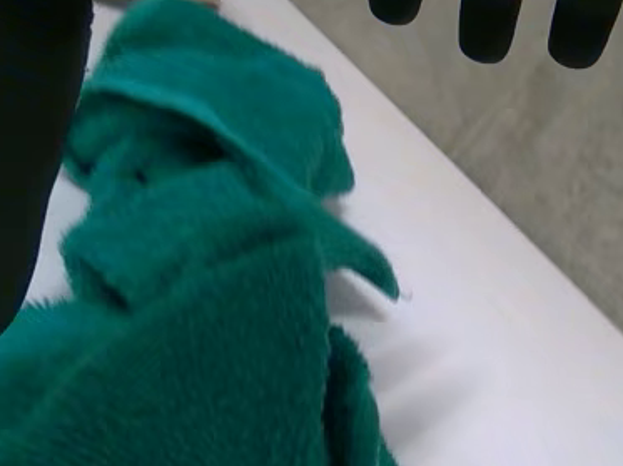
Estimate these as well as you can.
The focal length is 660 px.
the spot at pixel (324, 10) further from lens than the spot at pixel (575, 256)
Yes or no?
Yes.
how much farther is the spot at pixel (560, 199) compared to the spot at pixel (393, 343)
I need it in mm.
The front-to-back separation from the spot at pixel (393, 343) back to the spot at pixel (560, 199) is 201mm.
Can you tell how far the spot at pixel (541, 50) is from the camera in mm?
The spot at pixel (541, 50) sits 585mm from the camera.
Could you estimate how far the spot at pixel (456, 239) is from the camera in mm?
The spot at pixel (456, 239) sits 512mm from the camera.
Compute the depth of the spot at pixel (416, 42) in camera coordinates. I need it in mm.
The camera's distance to the spot at pixel (416, 42) comes out to 660mm.
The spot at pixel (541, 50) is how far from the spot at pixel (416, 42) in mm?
The distance of the spot at pixel (416, 42) from the spot at pixel (541, 50) is about 128mm.
